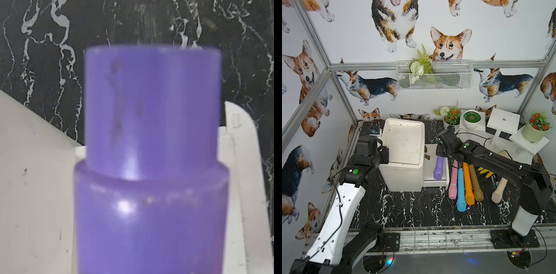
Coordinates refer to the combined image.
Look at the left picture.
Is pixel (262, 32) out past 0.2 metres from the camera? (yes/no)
yes
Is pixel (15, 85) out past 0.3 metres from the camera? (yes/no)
yes
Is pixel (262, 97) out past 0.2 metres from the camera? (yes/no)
yes
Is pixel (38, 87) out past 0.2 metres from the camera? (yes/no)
yes
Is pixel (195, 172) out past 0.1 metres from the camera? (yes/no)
no
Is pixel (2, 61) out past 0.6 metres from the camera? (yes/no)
no
